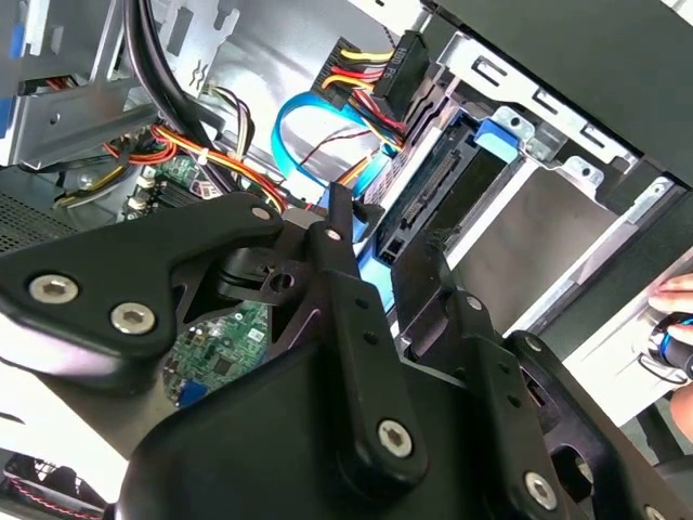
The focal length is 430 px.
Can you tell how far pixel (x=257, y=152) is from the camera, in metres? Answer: Around 0.332 m.
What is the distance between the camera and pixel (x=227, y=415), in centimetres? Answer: I'd say 6.3 cm.
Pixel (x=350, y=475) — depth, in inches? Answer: Looks like 2.4 in.
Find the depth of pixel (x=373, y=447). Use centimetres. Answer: That's 6.1 cm.
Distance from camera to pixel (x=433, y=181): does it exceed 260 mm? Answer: no
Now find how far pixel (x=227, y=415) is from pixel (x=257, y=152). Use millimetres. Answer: About 293 mm.
